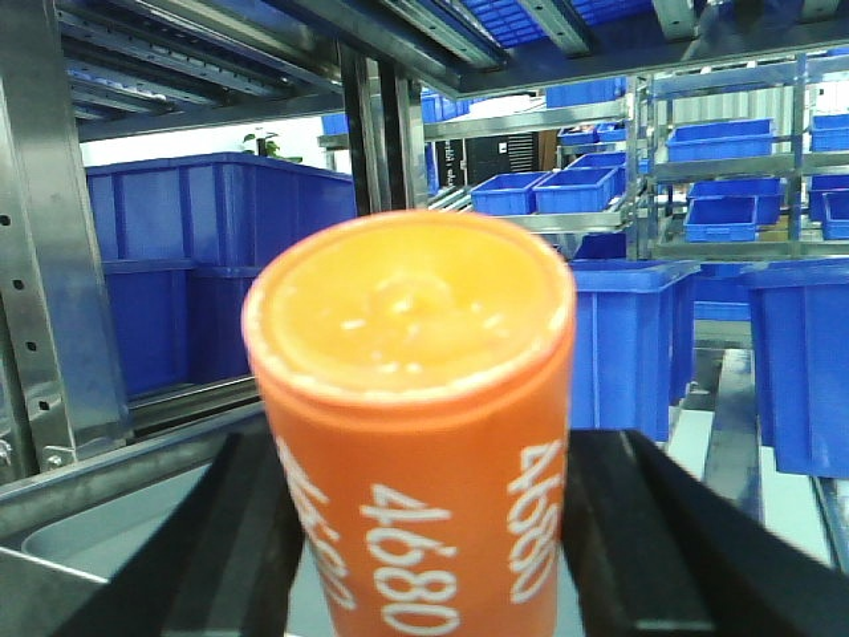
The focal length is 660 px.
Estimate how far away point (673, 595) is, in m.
0.08
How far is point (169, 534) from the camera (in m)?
0.09
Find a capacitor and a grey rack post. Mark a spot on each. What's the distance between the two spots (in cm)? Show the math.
Capacitor: at (413, 400), depth ≈ 7.3 cm
Grey rack post: at (53, 266), depth ≈ 49.3 cm
Offset in the image plane ≈ 27.6 cm
Depth offset = 49.3 - 7.3 = 42.0 cm
Total distance = √(offset in the image plane² + depth offset²) = √(27.6² + 42.0²) = 50.3 cm
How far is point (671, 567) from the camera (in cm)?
8.1
